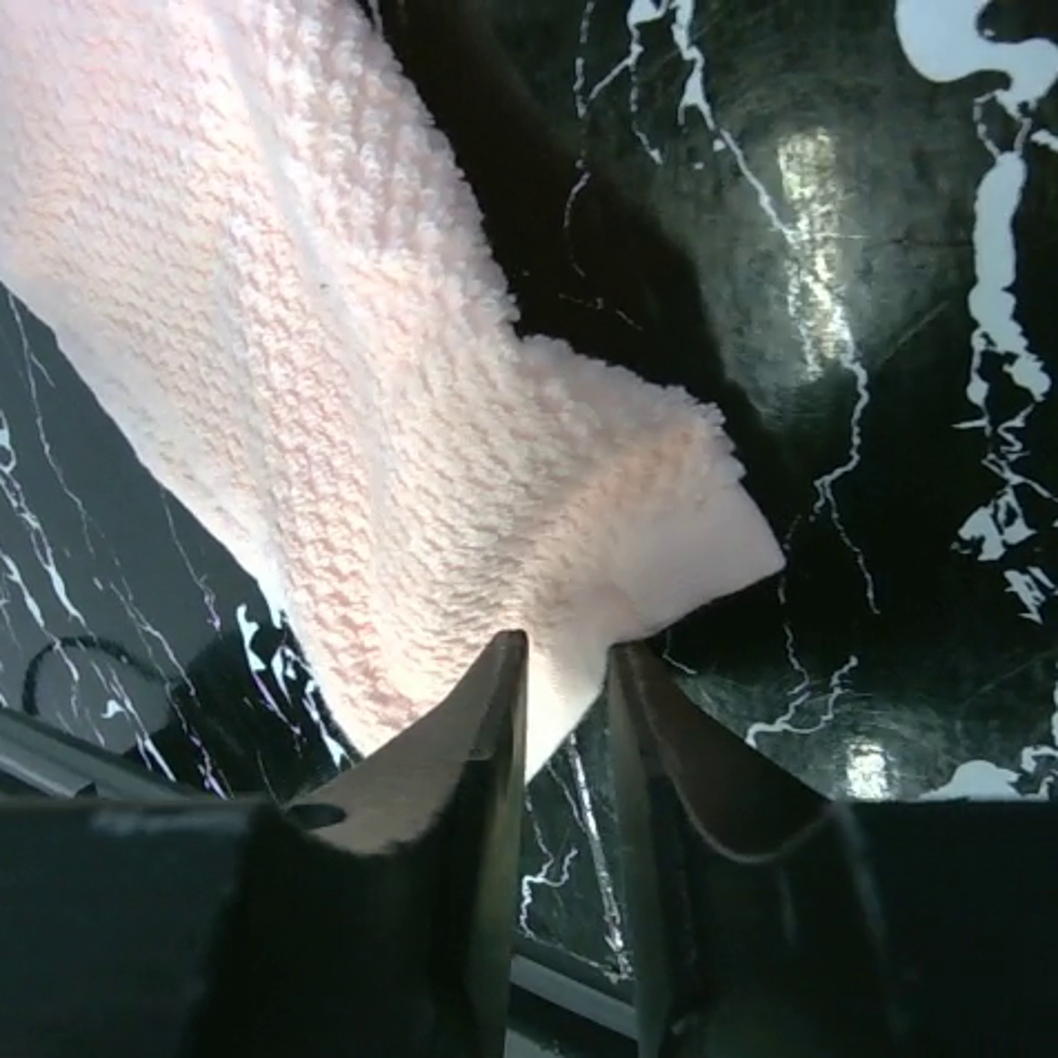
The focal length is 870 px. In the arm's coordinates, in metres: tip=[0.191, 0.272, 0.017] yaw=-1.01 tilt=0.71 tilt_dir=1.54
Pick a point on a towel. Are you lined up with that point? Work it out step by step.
Towel: pixel (216, 187)
Spot straight below the gripper: (567, 656)
Gap right in the image ≈ -0.065 m
Gap up in the image ≈ 0.073 m
Image right, in the arm's axes = (cos(yaw), sin(yaw)) = (cos(-1.01), sin(-1.01)) = (0.532, -0.847)
Image up, in the arm's axes = (-sin(yaw), cos(yaw)) = (0.847, 0.532)
Move = gap right × image right + gap up × image up = -0.065 × (0.532, -0.847) + 0.073 × (0.847, 0.532) = (0.027, 0.094) m
New position = tip + move = (0.191, 0.272) + (0.027, 0.094) = (0.218, 0.366) m
Distance to move = √(0.027² + 0.094²) = 0.098 m
Lined up (within 0.02 m)? 0.098 ≥ 0.02, so no
